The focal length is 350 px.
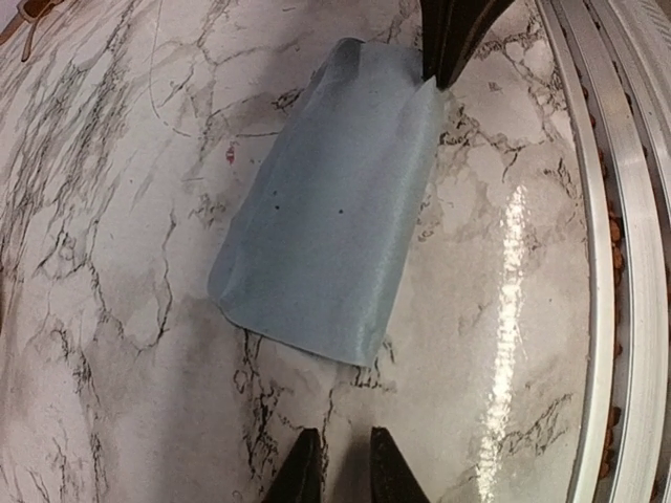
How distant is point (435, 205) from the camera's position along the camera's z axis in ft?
0.399

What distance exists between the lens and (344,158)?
0.131 meters

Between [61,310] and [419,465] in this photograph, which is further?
[61,310]

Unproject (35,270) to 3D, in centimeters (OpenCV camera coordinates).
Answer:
(-16.5, 0.6, 14.1)

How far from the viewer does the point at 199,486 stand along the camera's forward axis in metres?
0.099

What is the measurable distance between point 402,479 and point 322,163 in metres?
0.108

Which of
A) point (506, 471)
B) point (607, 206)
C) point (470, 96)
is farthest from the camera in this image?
point (470, 96)

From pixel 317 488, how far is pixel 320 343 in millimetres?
45

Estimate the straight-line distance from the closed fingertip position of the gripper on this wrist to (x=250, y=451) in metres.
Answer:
0.034

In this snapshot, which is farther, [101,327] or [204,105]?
[204,105]

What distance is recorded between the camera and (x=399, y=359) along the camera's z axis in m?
0.106

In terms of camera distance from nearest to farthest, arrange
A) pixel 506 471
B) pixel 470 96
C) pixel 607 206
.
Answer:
pixel 506 471 → pixel 607 206 → pixel 470 96

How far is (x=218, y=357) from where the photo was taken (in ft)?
0.374

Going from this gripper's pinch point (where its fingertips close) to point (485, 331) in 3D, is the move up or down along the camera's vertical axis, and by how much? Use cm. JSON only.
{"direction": "up", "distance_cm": 3.0}

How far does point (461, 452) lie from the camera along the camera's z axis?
0.308 ft

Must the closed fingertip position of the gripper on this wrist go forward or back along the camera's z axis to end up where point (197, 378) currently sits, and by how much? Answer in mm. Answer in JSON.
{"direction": "forward", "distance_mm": 20}

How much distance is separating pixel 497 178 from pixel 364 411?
0.310 ft

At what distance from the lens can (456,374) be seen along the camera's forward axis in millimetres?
102

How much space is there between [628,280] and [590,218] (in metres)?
0.029

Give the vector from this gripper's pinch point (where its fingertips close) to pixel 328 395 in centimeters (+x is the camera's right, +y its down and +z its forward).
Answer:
(-0.5, -1.0, 1.3)

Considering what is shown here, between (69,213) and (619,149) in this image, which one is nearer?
(619,149)

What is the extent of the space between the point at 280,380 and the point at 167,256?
6.8 cm

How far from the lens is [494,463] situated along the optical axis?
91 millimetres

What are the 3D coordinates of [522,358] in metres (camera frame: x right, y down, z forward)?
(0.058, 0.032, 0.101)

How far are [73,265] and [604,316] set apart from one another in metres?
0.226

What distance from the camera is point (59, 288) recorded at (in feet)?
0.441

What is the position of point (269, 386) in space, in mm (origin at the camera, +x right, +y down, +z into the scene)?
(-23, 41, 109)
